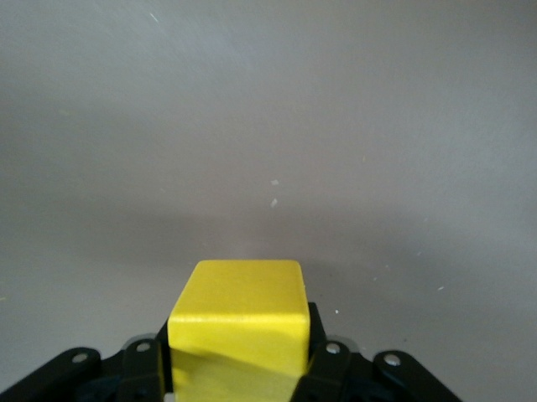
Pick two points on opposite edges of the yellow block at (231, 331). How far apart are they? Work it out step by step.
Physical span ≈ 5.1 cm
Edges: (168, 331), (309, 331)
Span in pixels = 309 - 168 = 141 px
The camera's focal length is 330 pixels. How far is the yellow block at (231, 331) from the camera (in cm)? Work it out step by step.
Distance = focal length * physical span / span in pixels = 330 * 5.1 / 141 = 11.9 cm
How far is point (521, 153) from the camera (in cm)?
23.2
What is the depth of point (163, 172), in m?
0.245
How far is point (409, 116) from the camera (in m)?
0.230
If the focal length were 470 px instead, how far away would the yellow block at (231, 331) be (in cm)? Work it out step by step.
Distance = focal length * physical span / span in pixels = 470 * 5.1 / 141 = 17.0 cm
